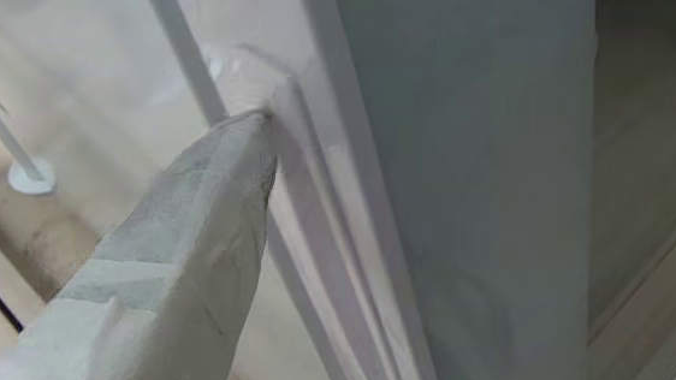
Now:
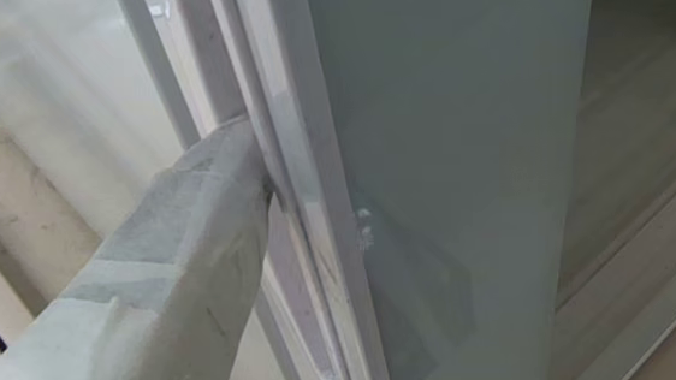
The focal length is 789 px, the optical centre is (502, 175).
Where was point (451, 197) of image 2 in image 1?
[495, 259]
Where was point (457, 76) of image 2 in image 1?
[494, 164]
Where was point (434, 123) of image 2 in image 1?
[478, 202]
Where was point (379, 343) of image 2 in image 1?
out of view
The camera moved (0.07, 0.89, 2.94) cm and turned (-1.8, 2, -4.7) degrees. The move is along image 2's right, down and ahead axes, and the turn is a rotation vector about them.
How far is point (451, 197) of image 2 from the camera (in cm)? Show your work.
In image 1: (495, 259)
Lens distortion: small
With the camera's turn undone = (495, 259) rotated by (1.8, -2, 4.7) degrees = (462, 232)
Parallax in y = 232 − 197 = 35 px
Pixels from centre = 232 − 175 = 57 px
Depth = (focal length × move down − pixels from centre × move ahead) / parallax = (789 × 0.89 − 57 × 2.94) / 35 = (702.21 − 167.58) / 35 = 534.63 / 35 = 15.3 cm
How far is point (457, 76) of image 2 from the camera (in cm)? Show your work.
In image 1: (494, 164)
Lens distortion: small
With the camera's turn undone = (494, 164) rotated by (1.8, -2, 4.7) degrees = (468, 137)
Parallax in y = 137 − 76 = 61 px
Pixels from centre = 137 − 175 = -38 px
Depth = (focal length × move down − pixels from centre × move ahead) / parallax = (789 × 0.89 − (-38) × 2.94) / 61 = (702.21 − (-111.72)) / 61 = 813.93 / 61 = 13.3 cm
